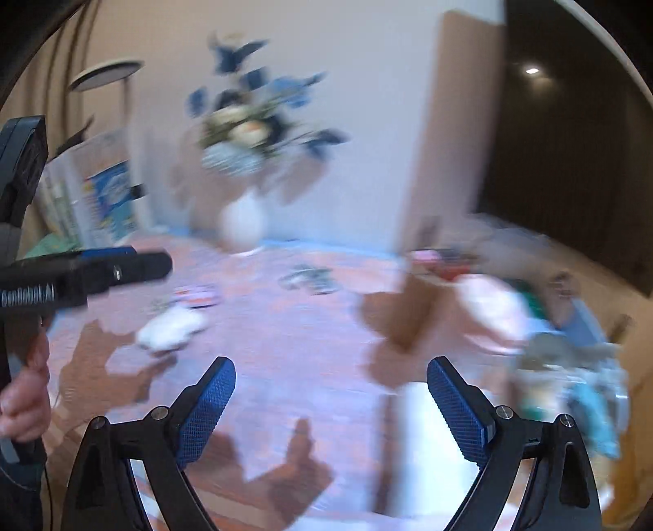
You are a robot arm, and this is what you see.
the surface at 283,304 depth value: 37.3cm.
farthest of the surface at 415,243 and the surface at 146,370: The surface at 415,243.
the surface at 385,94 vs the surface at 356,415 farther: The surface at 385,94.
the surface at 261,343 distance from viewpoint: 31.4cm.
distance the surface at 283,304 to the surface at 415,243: 31.0cm.
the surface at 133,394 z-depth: 22.1cm.
